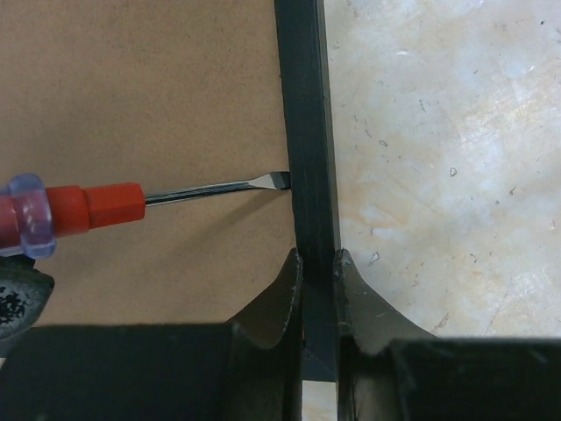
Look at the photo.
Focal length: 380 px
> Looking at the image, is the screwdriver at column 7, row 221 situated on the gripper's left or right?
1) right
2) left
2
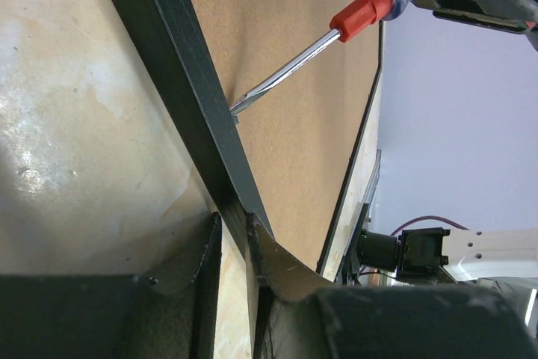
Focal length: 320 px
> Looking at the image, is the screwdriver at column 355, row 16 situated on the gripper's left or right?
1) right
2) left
1
